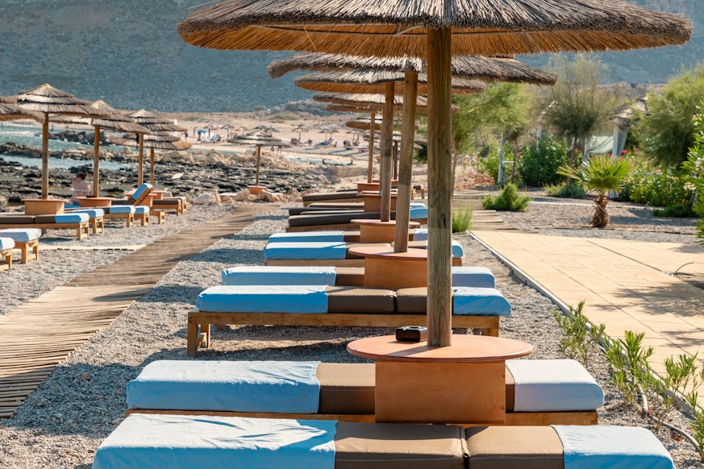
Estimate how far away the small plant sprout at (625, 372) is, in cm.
513.7
